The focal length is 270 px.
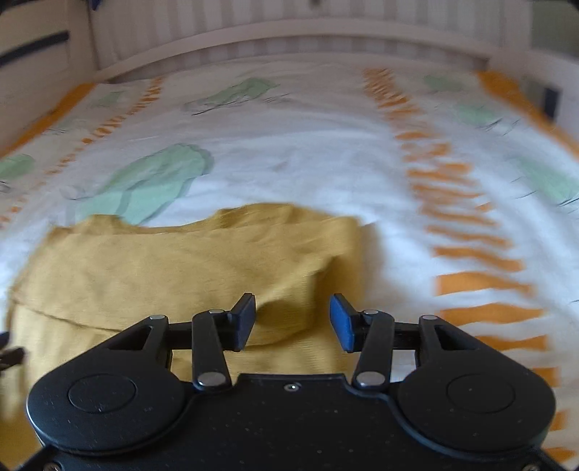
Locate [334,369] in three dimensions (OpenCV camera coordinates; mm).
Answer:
(23, 73, 136)

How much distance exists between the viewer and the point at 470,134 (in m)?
0.375

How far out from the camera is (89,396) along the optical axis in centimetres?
3.9

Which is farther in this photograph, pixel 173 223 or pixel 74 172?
pixel 74 172

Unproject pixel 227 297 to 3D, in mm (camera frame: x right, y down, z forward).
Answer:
(-46, 41, 180)

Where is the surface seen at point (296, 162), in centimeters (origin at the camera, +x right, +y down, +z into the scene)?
(0.4, -9.3, 32.4)

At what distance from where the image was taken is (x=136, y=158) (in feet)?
1.418

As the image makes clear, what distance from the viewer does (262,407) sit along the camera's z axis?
0.049 meters

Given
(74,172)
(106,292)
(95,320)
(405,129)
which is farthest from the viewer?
(74,172)

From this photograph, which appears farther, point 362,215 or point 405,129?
point 405,129

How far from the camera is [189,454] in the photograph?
3.4 cm

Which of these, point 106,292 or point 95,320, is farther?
point 106,292

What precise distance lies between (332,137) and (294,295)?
27.0 cm

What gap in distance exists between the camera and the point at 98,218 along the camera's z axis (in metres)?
0.293

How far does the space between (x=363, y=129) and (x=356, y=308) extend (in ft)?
1.002

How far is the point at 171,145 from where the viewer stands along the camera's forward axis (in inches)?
17.47

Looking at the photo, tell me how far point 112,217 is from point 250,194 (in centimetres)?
19.2

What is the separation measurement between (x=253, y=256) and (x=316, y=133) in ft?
0.836

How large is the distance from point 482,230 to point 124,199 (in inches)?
16.93

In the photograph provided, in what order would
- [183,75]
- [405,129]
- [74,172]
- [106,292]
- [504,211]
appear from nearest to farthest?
[106,292]
[504,211]
[405,129]
[74,172]
[183,75]

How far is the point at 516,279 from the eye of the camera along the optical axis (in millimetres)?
159

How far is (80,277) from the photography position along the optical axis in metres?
0.204

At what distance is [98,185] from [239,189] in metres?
0.302
